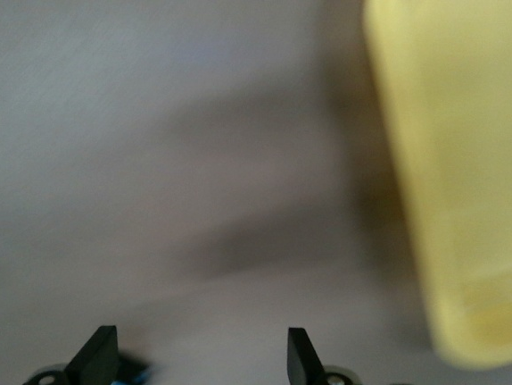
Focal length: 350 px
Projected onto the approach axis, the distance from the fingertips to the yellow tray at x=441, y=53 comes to 3.7 cm.
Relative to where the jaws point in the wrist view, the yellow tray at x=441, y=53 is 14.4 cm up.
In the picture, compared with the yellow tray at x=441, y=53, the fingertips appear lower.
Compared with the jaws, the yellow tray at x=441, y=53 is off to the right.
